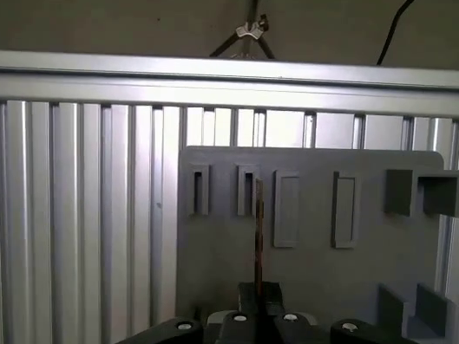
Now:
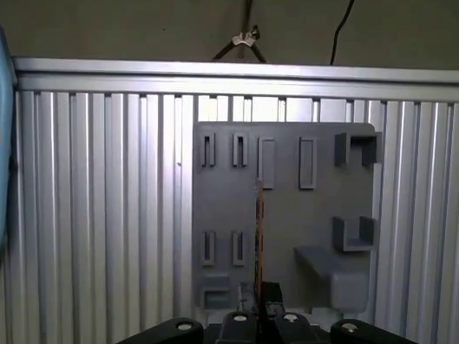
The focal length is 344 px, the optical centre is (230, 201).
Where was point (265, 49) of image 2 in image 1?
[275, 44]
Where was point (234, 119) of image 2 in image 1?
[240, 143]
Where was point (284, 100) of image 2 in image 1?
[312, 116]
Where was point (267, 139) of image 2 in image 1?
[288, 175]
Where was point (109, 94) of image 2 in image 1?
[57, 102]
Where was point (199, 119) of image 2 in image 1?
[189, 141]
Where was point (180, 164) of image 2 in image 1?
[160, 204]
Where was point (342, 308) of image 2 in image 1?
out of view
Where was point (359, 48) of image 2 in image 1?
[379, 43]
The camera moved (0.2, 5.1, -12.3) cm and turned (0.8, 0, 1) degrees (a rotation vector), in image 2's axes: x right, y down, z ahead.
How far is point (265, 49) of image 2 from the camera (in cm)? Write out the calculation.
Match in image 1: (275, 44)
Lens distortion: small
With the camera's turn undone = (275, 44) rotated by (-0.8, 0, -1) degrees = (272, 49)
Disparity in x = 272 - 265 = 7 px, too small to triangulate
Depth ≈ 111.4 cm
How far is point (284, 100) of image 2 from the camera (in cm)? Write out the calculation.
Match in image 1: (312, 116)
Lens distortion: small
With the camera's turn undone = (312, 116) rotated by (-0.8, 0, -1) degrees = (310, 120)
Disparity in x = 310 - 284 = 26 px
Pixels from centre = 310 - 230 = 80 px
Depth = (focal length · move right - pixels from centre · move ahead) / disparity = (344 · 0.2 - 80 · (-12.3)) / 26 = (68.8 - (-984)) / 26 = 1052.8 / 26 = 40.5 cm
